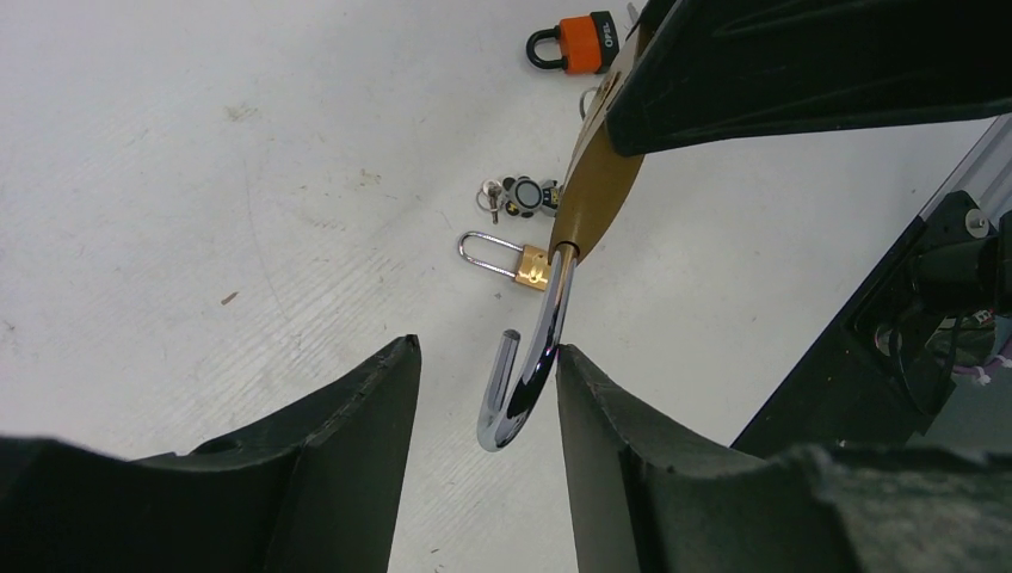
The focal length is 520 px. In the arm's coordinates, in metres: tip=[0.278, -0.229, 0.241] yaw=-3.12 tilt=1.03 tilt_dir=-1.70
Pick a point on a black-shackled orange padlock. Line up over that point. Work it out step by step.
Black-shackled orange padlock: pixel (585, 35)
Spot straight below the gripper: (419, 355)
Gap right in the picture: about 0.119 m
Gap up in the picture: about 0.250 m
Picture right, in the arm's axes = (cos(yaw), sin(yaw)) = (cos(-3.12), sin(-3.12)) = (-1.000, -0.022)
Picture up, in the arm's axes = (-sin(yaw), cos(yaw)) = (0.022, -1.000)
Move = gap right * picture right + gap up * picture up = 0.119 * (-1.000, -0.022) + 0.250 * (0.022, -1.000) = (-0.113, -0.253) m
Target = tip + move = (0.278, -0.229) + (-0.113, -0.253) = (0.165, -0.482) m
Length of the move = sqrt((-0.113)^2 + (-0.253)^2) = 0.277 m
Already lined up (within 0.02 m)? 0.277 >= 0.02, so no
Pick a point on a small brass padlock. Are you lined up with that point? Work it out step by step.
Small brass padlock: pixel (529, 275)
Spot straight below the gripper: (419, 355)
Gap right in the picture: about 0.079 m
Gap up in the picture: about 0.060 m
Picture right, in the arm's axes = (cos(yaw), sin(yaw)) = (cos(-3.12), sin(-3.12)) = (-1.000, -0.022)
Picture up, in the arm's axes = (-sin(yaw), cos(yaw)) = (0.022, -1.000)
Move = gap right * picture right + gap up * picture up = 0.079 * (-1.000, -0.022) + 0.060 * (0.022, -1.000) = (-0.078, -0.062) m
Target = tip + move = (0.278, -0.229) + (-0.078, -0.062) = (0.200, -0.291) m
Length of the move = sqrt((-0.078)^2 + (-0.062)^2) = 0.100 m
Lined up (within 0.02 m)? 0.100 >= 0.02, so no
